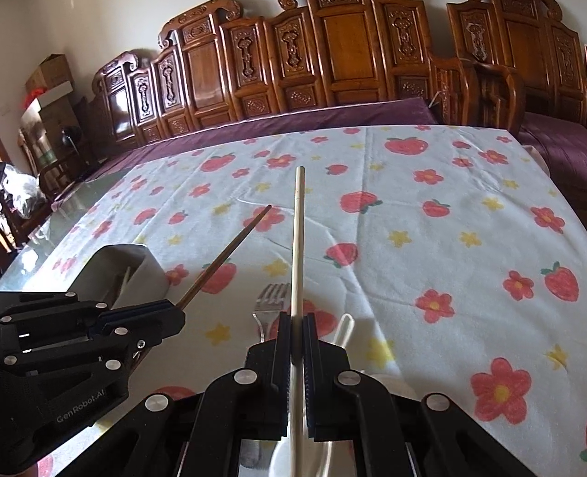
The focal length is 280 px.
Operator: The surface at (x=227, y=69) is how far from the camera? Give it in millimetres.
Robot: 1161 mm.
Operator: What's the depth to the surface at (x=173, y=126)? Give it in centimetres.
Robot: 139.4 cm.
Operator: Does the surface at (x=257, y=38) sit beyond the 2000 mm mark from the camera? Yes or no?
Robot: No.
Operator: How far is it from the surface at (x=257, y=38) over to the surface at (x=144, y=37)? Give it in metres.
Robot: 0.755 m.
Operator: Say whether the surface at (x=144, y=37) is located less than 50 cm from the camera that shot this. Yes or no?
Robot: No.
